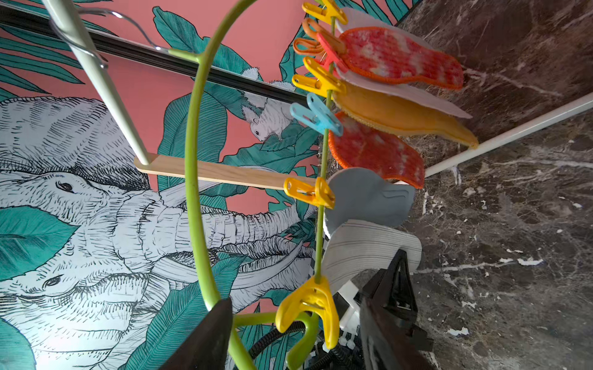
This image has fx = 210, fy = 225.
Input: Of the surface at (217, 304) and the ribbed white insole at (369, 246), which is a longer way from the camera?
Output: The ribbed white insole at (369, 246) is further.
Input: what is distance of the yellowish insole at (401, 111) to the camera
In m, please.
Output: About 0.231 metres.
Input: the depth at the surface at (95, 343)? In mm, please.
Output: Roughly 545 millimetres from the viewpoint.
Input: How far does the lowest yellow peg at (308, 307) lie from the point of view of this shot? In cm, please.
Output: It's roughly 14.2 centimetres from the lens.
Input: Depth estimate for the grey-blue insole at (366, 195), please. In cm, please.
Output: It's roughly 24.2 centimetres from the lens.
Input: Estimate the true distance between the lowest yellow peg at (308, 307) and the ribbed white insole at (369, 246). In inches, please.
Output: Somewhere around 5.8 inches.
